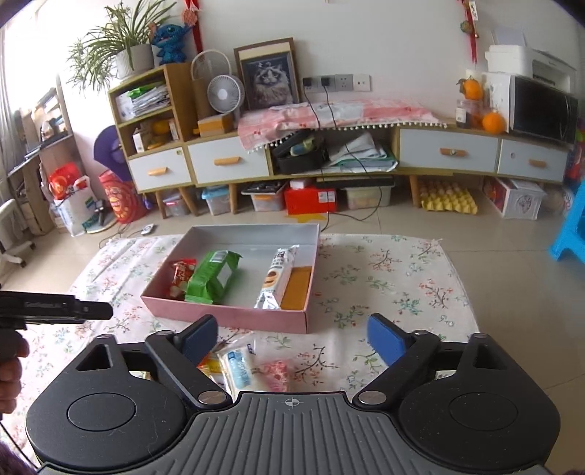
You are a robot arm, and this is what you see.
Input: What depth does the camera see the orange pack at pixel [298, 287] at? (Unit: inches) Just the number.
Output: 15.3
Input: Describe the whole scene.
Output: A black two-fingered gripper reaches over a table with a floral cloth, where a pink-sided tray holds a few packets and more packets lie close to the gripper. Behind the table, a long row of wooden shelves and white drawers stands against a pale wall. A potted plant, a framed picture and a small fan sit along the top of the furniture.
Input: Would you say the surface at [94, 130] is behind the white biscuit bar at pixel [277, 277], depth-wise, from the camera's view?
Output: Yes
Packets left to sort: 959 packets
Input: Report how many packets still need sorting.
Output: 959 packets
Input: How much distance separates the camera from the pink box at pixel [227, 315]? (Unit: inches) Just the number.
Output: 13.3
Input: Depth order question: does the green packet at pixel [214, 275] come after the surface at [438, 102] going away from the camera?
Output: No
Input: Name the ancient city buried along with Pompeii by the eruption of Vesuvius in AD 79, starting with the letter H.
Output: Herculaneum
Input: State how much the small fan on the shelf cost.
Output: I can't tell the fan's price from a photo.
